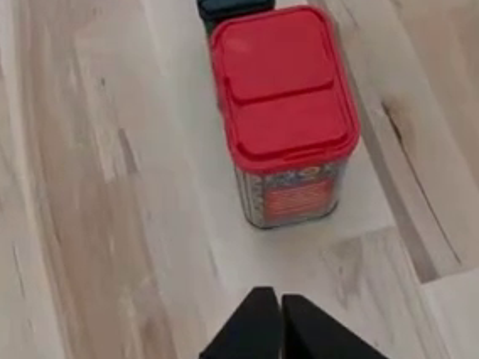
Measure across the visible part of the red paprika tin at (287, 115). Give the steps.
Actual size ≈ 4.7 cm
Opposite edges: (226, 129), (353, 101)
Size in the image = √((353 - 226)² + (129 - 101)²) = 130 px
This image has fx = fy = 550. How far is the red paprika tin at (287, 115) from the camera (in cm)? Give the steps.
Distance = focal length × actual size / size in the image = 550 × 4.7 / 130 = 19.9 cm
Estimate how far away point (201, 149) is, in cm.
28.7
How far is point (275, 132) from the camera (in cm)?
19.7
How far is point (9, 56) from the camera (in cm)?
31.5
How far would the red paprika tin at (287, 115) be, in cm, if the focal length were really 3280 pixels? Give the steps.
Distance = focal length × actual size / size in the image = 3280 × 4.7 / 130 = 118.6 cm
